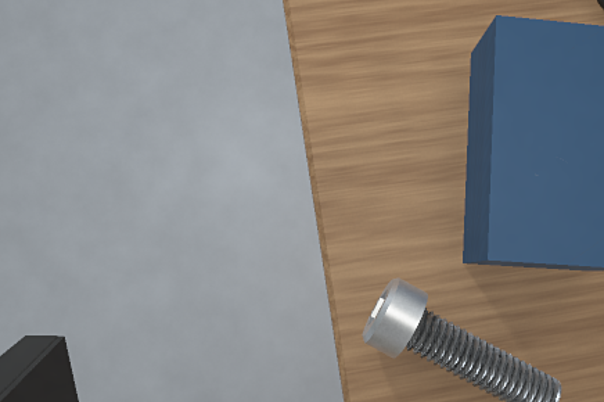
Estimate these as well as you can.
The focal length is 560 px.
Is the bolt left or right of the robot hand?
right
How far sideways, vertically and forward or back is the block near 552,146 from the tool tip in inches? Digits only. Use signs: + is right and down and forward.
[2.3, -0.8, 4.0]
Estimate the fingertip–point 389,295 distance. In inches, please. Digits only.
3.5
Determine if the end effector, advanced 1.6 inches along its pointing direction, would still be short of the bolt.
yes
